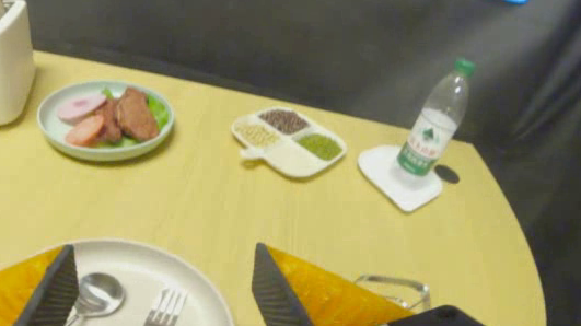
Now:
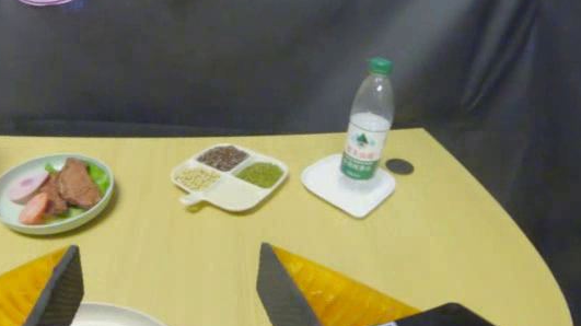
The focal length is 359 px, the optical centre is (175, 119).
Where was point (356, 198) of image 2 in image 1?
[405, 192]
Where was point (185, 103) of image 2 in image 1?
[255, 62]
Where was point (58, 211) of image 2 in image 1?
[110, 138]
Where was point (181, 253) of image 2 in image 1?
[229, 205]
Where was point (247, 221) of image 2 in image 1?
[300, 189]
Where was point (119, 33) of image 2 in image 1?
out of view
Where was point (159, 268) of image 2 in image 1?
[204, 216]
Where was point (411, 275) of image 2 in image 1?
[440, 276]
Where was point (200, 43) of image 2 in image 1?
[287, 5]
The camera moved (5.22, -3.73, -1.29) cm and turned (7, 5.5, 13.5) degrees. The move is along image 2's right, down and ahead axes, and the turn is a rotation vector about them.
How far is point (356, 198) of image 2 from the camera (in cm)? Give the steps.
Same point in image 1: (405, 192)
Lens distortion: too large to triangulate
Estimated depth ~ 48.2 cm
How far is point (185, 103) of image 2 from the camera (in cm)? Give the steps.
Same point in image 1: (255, 62)
Lens distortion: too large to triangulate
Estimated depth ~ 81.7 cm
